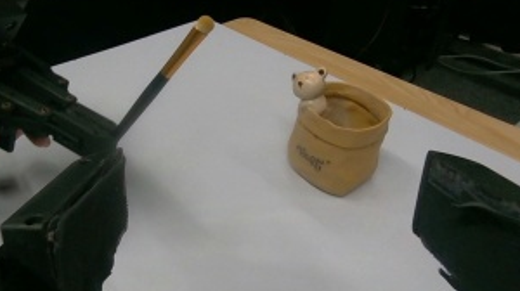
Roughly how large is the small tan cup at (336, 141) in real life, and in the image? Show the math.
Real size ≈ 10.0 cm
Edges: (321, 189), (354, 86)
Size in the image = √((354 - 321)² + (189 - 86)²) = 108 px
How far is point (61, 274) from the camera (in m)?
0.065
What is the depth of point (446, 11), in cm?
160.2
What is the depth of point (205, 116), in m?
0.446
